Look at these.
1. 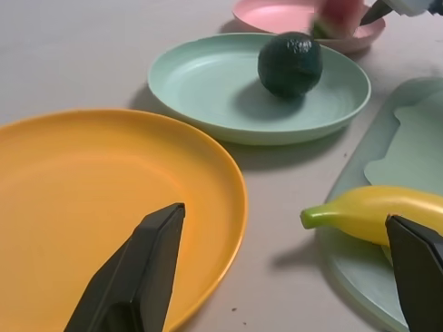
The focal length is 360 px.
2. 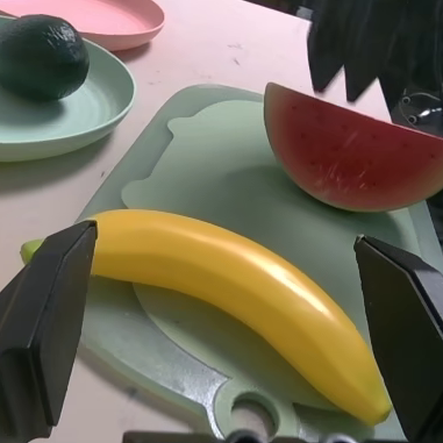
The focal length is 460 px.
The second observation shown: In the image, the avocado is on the left.
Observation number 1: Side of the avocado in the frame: right.
